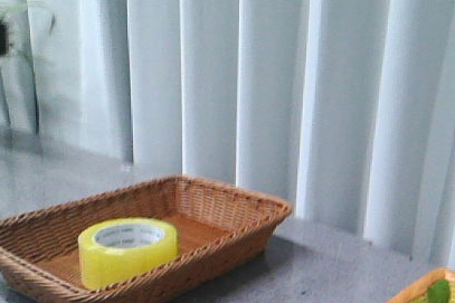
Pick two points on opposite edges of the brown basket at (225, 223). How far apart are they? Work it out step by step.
Real span ≈ 34.5 cm
Edge pixels: (10, 286), (291, 212)
Span in pixels = √((291 - 10)² + (286 - 212)²) = 291 px
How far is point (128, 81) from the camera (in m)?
1.126
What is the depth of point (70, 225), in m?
0.714
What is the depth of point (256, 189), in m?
0.961
